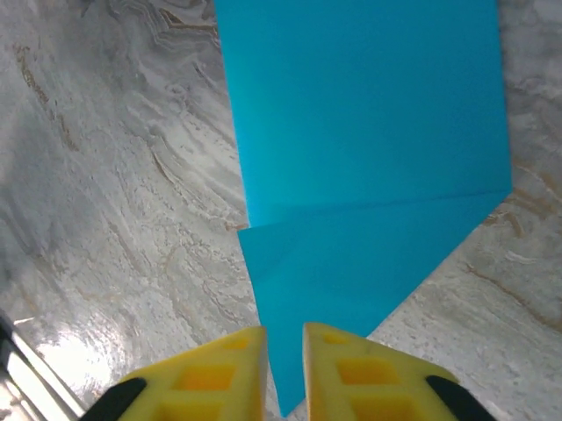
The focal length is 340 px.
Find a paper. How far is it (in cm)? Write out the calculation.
Pixel: (367, 101)
Opposite edges: (248, 208), (511, 180)
Apparent size = √((511 − 248)² + (208 − 180)²) = 264 px
Real size ≈ 10.5 cm
Distance from the camera = focal length × real size / apparent size = 340 × 10.5 / 264 = 13.5 cm
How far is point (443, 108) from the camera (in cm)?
12.1
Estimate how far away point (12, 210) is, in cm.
28.4
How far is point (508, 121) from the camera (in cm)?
11.3
